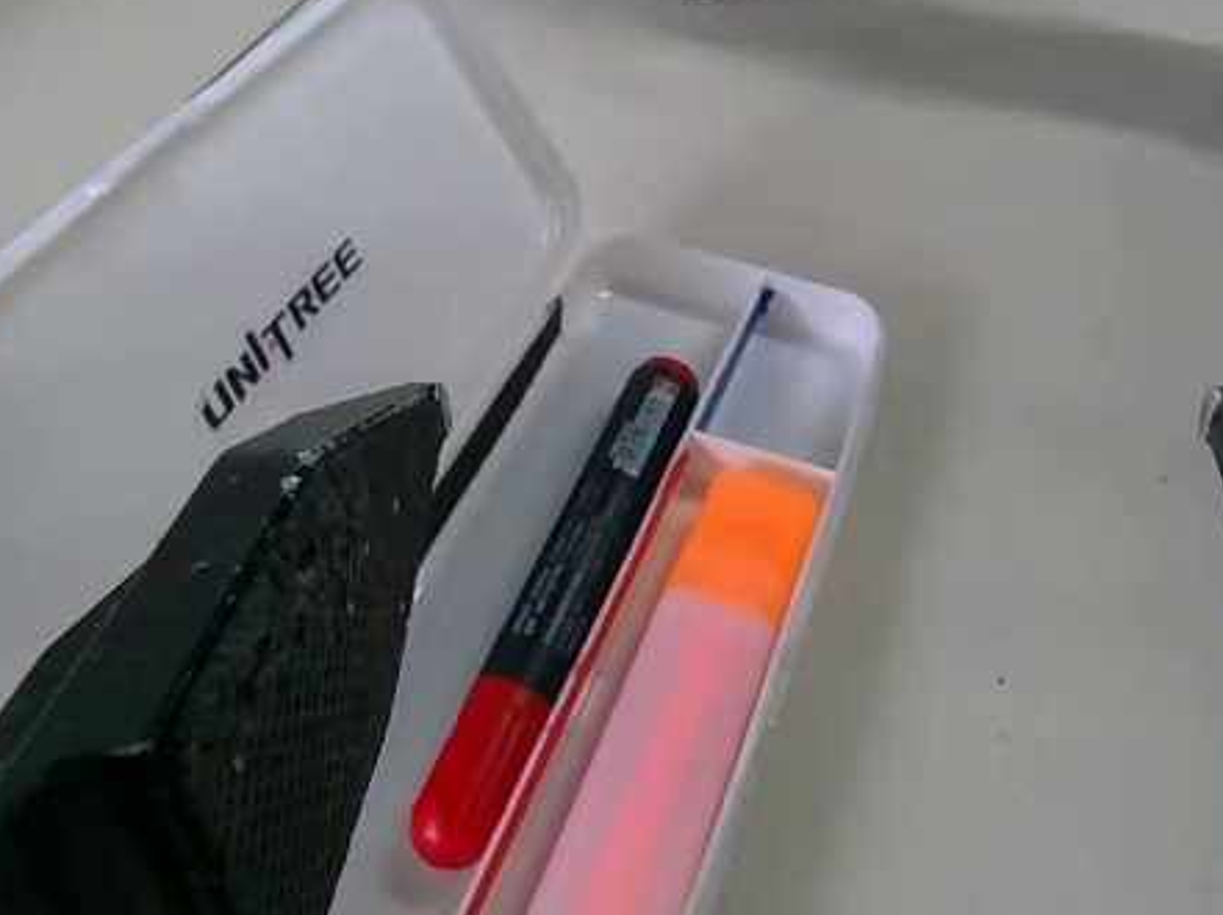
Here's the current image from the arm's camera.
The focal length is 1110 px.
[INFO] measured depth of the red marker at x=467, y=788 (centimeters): 19.9
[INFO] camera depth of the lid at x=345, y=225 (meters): 0.240
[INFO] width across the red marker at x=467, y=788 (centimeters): 1.6
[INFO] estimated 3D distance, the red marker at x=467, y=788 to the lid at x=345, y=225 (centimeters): 12.0
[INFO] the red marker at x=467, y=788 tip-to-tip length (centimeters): 12.3
